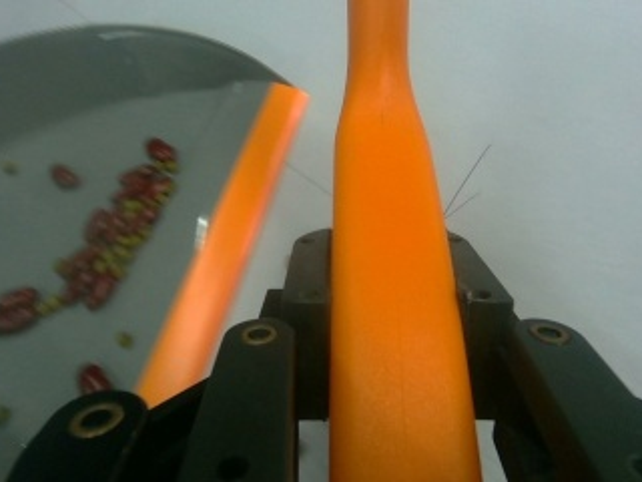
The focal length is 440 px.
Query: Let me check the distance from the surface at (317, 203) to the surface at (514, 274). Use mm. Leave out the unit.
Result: 78
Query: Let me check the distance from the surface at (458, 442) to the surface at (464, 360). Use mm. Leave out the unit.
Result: 14
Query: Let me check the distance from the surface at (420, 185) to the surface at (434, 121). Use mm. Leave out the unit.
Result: 112
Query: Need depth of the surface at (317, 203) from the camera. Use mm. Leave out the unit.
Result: 176
